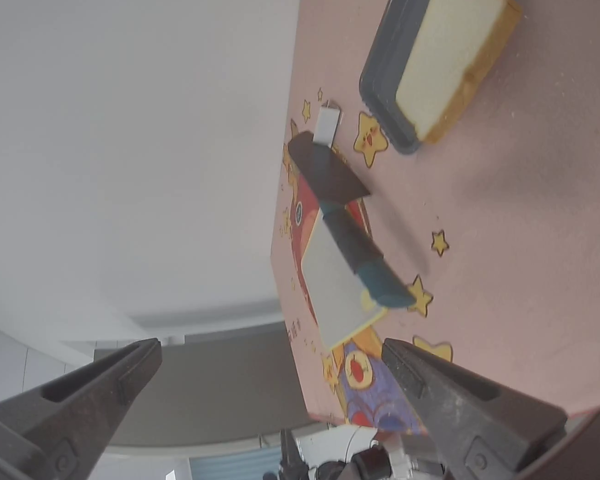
further back: pixel (437, 189) or pixel (90, 314) = pixel (90, 314)
depth order pixel (271, 277) vs pixel (178, 20) - farther = pixel (271, 277)
shallower of pixel (224, 224) and pixel (237, 310) = pixel (224, 224)
